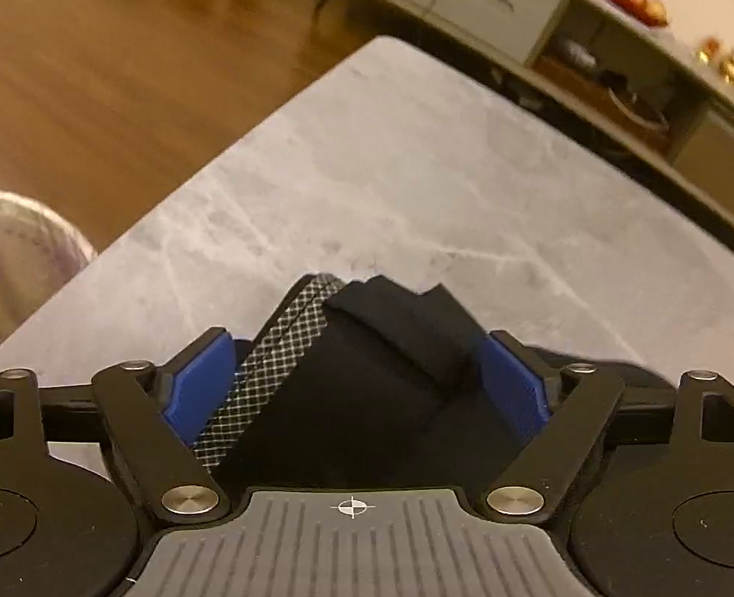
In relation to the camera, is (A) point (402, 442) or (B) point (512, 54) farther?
(B) point (512, 54)

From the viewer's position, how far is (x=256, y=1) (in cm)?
150.2

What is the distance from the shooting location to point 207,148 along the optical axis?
1.06 metres

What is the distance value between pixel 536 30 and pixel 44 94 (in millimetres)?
1255

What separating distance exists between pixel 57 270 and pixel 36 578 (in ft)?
1.60

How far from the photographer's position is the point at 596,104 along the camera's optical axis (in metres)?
1.40

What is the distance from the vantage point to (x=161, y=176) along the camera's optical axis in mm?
973

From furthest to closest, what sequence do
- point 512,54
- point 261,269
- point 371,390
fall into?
point 512,54 > point 261,269 > point 371,390

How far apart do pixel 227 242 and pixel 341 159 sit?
4.50 inches

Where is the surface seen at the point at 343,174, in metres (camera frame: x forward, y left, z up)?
(0.346, 0.015, 0.079)

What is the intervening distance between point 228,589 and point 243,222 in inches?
9.88

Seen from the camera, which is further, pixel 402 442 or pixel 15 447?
pixel 402 442

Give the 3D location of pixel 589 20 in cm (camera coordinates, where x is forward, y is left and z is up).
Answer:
(147.7, -71.0, 84.8)

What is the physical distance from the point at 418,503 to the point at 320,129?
33.5 cm

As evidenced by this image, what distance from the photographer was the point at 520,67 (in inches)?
55.62

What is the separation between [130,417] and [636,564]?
7.4 cm

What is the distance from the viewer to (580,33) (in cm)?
151.2

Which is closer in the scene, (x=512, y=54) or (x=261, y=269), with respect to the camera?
(x=261, y=269)

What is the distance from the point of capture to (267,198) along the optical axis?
1.004ft

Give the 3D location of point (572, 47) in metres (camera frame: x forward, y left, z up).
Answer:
(1.434, -0.617, 0.722)

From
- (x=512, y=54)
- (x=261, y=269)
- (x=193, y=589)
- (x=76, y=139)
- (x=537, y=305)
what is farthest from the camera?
(x=512, y=54)

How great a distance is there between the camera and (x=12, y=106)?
0.92m

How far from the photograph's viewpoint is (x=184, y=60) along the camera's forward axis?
3.960 feet
